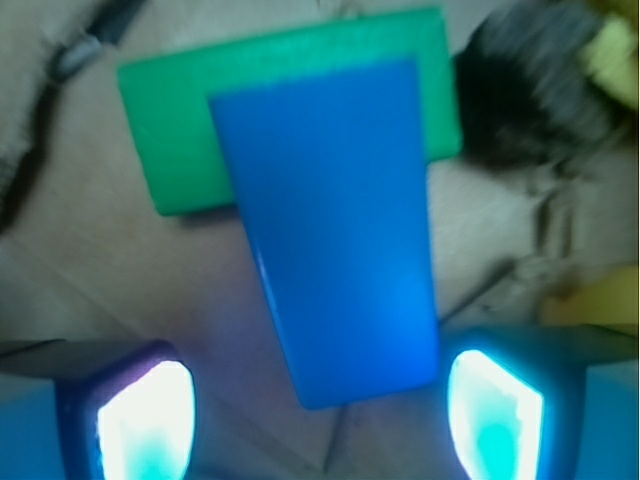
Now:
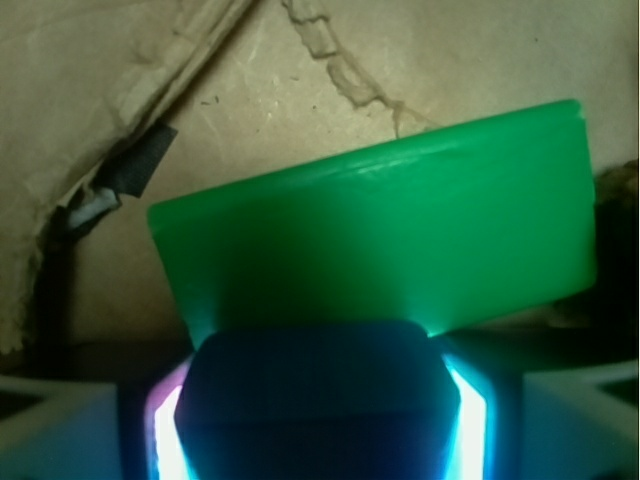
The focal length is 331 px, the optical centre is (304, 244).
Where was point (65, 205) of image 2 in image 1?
[65, 43]
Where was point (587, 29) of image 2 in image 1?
out of view
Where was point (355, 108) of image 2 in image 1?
out of view
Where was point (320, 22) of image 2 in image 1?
out of view
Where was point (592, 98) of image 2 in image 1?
out of view
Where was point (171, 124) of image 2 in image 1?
out of view
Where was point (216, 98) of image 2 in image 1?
out of view
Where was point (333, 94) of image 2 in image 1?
out of view
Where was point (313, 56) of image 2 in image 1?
out of view
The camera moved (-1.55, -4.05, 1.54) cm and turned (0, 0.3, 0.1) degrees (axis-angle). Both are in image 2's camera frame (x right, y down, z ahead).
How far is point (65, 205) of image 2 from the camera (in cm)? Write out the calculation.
Same point in image 1: (65, 43)
Lens distortion: too large to triangulate
Depth by eye ≈ 5.4 cm
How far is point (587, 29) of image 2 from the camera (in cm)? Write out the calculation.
Same point in image 1: out of view, so can't triangulate
Depth by eye ≈ 5.4 cm
